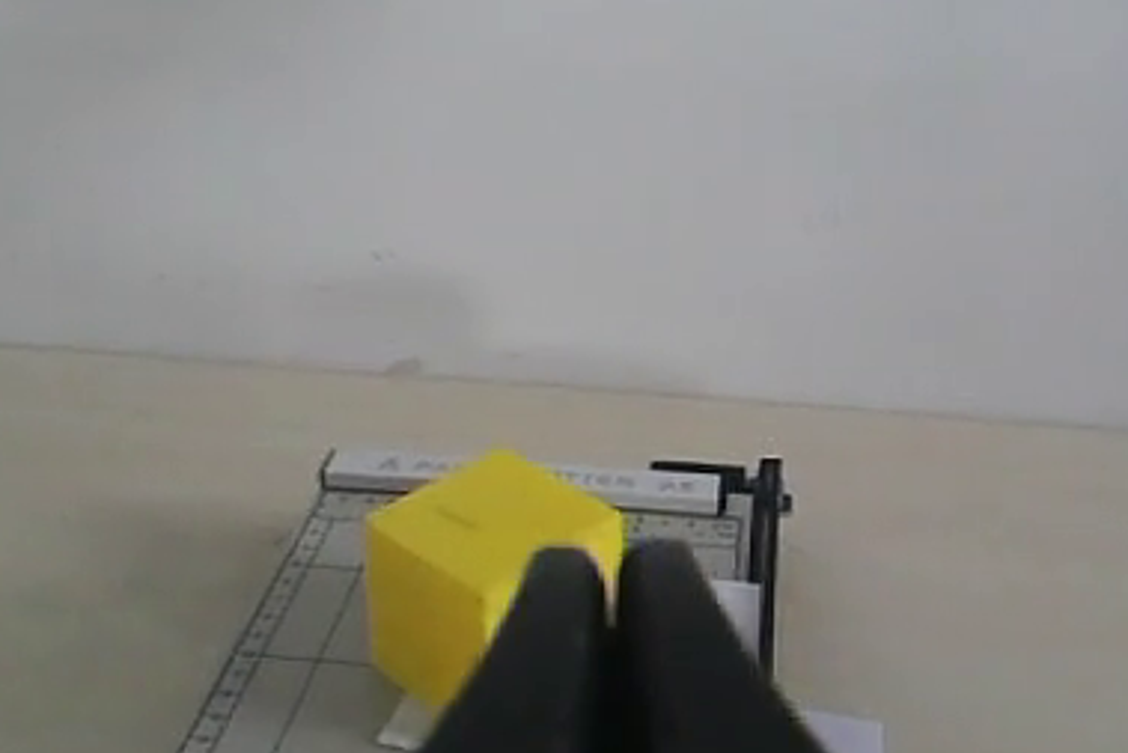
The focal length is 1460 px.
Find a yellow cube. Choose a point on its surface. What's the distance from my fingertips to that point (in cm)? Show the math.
Where the fingertips would meet: pixel (610, 646), depth ~ 12.0 cm
Yellow cube: pixel (447, 555), depth ~ 45.5 cm
Ahead = object depth - fingertip depth = 45.5 - 12.0 = 33.5 cm
Right of the fingertips ~ -5.2 cm
Down from the fingertips ~ 6.1 cm
Total distance = sqrt(ahead**2 + right**2 + down**2) = sqrt(33.5**2 + (-5.2)**2 + 6.1**2) = 34.4 cm
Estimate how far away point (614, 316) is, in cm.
72.6
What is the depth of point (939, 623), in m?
0.575
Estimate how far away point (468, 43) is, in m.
0.676
